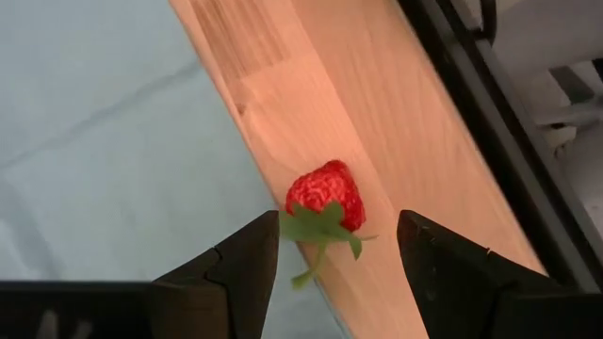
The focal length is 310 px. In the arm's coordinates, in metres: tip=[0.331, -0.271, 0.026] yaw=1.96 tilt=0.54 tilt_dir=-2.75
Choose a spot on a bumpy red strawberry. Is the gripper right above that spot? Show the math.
Bumpy red strawberry: at (326, 199)
Spot straight below the gripper: (332, 225)
Gap right in the image ≈ -0.002 m
Gap up in the image ≈ 0.008 m
Image right, in the arm's axes = (cos(yaw), sin(yaw)) = (cos(1.96), sin(1.96)) = (-0.379, 0.925)
Image up, in the arm's axes = (-sin(yaw), cos(yaw)) = (-0.925, -0.379)
Move = gap right × image right + gap up × image up = -0.002 × (-0.379, 0.925) + 0.008 × (-0.925, -0.379) = (-0.007, -0.005) m
New position = tip + move = (0.331, -0.271) + (-0.007, -0.005) = (0.324, -0.276) m
Distance to move = √((-0.007)² + (-0.005)²) = 0.009 m
Lined up (within 0.02 m)? 0.009 < 0.02, so yes
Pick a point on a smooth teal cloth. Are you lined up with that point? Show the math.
Smooth teal cloth: at (104, 141)
Spot straight below the gripper: (332, 225)
Gap right in the image ≈ -0.100 m
Gap up in the image ≈ 0.038 m
Image right, in the arm's axes = (cos(yaw), sin(yaw)) = (cos(1.96), sin(1.96)) = (-0.379, 0.925)
Image up, in the arm's axes = (-sin(yaw), cos(yaw)) = (-0.925, -0.379)
Move = gap right × image right + gap up × image up = -0.100 × (-0.379, 0.925) + 0.038 × (-0.925, -0.379) = (0.003, -0.107) m
New position = tip + move = (0.331, -0.271) + (0.003, -0.107) = (0.334, -0.378) m
Distance to move = √(0.003² + (-0.107)²) = 0.107 m
Lined up (within 0.02 m)? 0.107 ≥ 0.02, so no
